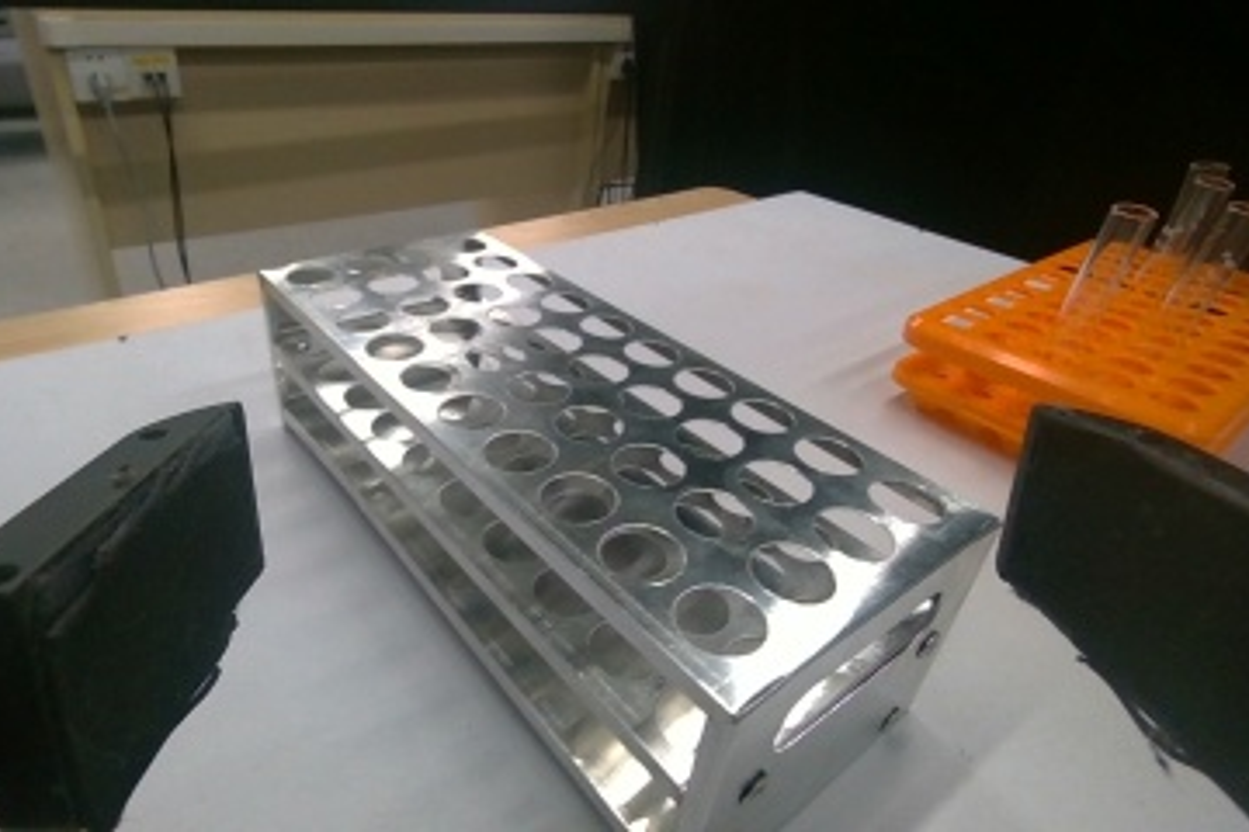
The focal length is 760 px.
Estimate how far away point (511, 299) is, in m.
0.283
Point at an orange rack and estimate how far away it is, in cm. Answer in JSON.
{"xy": [993, 362], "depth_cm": 32.6}
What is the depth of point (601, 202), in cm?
197.7
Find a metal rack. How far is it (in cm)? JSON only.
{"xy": [692, 570], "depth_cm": 16.4}
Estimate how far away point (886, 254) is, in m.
0.576
